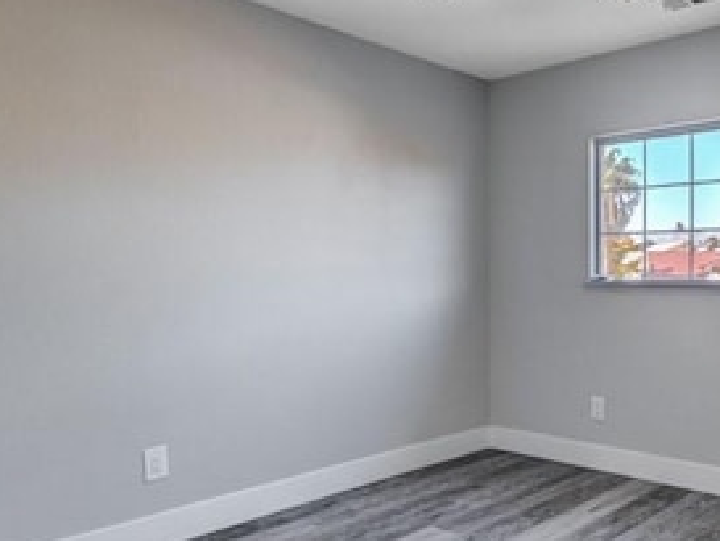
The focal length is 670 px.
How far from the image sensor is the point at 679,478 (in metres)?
3.30

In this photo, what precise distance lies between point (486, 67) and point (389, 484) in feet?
8.48

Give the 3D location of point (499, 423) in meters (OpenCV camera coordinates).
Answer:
(0.96, 1.03, 4.37)

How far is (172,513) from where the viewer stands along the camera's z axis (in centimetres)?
321

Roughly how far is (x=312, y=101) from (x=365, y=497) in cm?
209

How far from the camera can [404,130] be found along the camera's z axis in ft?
13.3

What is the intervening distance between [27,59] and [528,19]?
84.2 inches

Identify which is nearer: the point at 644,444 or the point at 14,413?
the point at 14,413

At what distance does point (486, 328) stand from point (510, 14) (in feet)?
6.76

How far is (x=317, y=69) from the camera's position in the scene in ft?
12.1

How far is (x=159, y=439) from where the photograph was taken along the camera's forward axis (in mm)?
3194

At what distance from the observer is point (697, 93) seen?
326cm

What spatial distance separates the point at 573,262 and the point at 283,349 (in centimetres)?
176

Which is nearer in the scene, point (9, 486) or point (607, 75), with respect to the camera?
point (9, 486)

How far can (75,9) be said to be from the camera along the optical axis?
301cm

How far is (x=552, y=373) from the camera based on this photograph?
4036mm

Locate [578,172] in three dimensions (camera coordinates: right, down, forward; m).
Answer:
(1.35, -0.60, 3.89)

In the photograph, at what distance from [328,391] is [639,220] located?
2.01 meters

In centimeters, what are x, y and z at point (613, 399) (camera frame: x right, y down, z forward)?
(149, 76, 367)

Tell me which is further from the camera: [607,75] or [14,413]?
[607,75]

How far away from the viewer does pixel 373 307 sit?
153 inches
